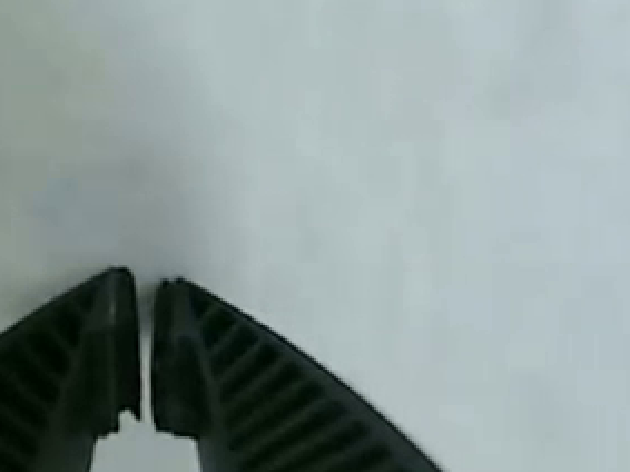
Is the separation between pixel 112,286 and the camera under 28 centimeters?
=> yes
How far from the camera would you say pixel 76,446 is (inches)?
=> 4.2 inches
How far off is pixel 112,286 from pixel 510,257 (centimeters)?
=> 4.9 centimeters
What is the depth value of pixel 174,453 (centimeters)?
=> 14.6 centimeters
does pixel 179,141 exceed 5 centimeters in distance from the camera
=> yes
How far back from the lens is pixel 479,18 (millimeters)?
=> 112 millimeters
